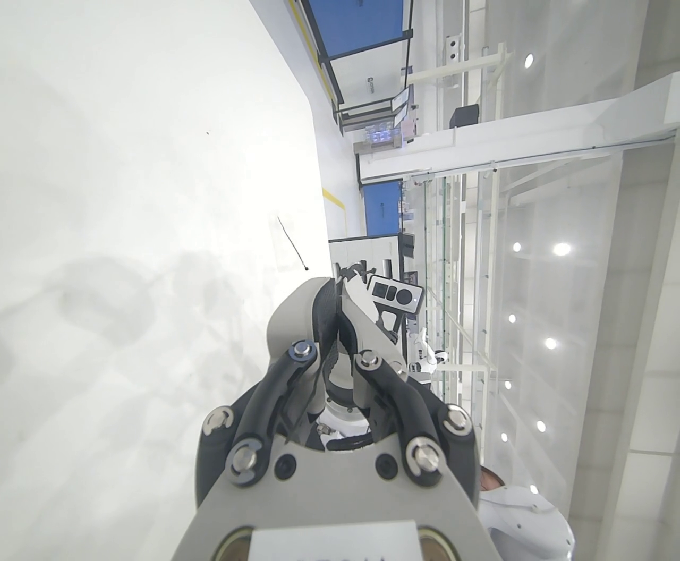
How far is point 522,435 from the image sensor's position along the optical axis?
415.9 cm

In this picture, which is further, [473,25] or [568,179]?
[473,25]

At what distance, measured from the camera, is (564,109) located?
260.6 cm

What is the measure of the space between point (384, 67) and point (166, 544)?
12.120 feet

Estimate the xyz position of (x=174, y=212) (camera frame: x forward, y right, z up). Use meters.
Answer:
(0.204, -0.141, 0.073)

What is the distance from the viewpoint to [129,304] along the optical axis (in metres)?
0.166

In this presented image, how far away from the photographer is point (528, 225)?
3743 mm

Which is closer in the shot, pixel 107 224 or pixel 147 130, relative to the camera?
pixel 107 224

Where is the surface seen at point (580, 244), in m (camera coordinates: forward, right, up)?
(2.952, 3.055, 0.671)

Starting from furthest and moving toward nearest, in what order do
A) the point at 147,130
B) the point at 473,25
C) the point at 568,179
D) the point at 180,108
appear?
1. the point at 473,25
2. the point at 568,179
3. the point at 180,108
4. the point at 147,130

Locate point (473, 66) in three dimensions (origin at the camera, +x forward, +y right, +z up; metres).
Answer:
(3.306, 1.920, 3.275)

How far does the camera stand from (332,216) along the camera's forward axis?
267.3 cm

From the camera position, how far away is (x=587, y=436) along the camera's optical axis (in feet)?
9.853

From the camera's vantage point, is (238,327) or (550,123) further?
(550,123)

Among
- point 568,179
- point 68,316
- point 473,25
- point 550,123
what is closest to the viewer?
point 68,316

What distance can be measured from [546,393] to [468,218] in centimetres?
329.9

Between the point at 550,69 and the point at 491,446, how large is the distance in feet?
19.875

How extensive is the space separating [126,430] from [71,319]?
3.19 inches

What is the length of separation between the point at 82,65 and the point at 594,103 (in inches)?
164.69

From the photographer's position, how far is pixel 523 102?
10.702 feet

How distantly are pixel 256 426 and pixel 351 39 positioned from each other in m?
3.262

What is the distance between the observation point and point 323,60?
2401 millimetres

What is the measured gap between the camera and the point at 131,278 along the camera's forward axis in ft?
0.550
